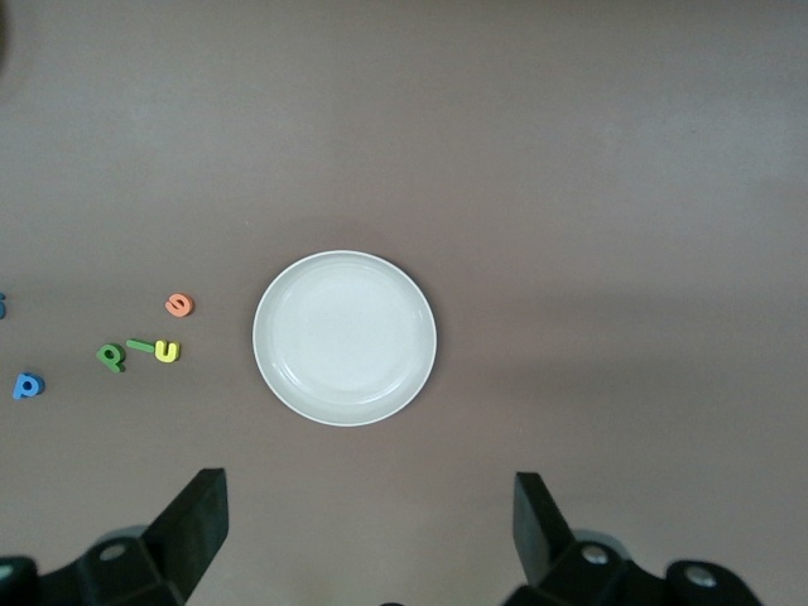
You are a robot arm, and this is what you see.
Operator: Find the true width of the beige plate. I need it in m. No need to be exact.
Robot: 0.20
